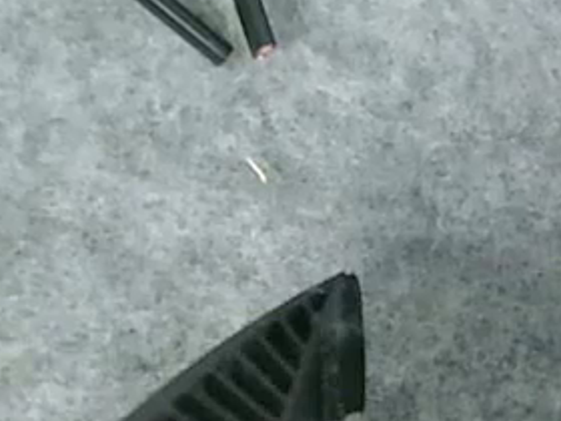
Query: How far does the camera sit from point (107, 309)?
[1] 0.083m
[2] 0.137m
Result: [2] 0.137m
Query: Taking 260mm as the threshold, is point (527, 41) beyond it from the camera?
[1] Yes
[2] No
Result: [2] No
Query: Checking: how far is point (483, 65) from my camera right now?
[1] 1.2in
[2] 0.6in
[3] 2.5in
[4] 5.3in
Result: [4] 5.3in
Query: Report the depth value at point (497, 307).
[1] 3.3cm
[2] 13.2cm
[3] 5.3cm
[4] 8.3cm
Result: [2] 13.2cm
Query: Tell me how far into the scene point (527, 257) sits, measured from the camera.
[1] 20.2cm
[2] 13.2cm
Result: [2] 13.2cm
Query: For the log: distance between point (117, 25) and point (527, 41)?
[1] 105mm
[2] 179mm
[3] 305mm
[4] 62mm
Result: [4] 62mm
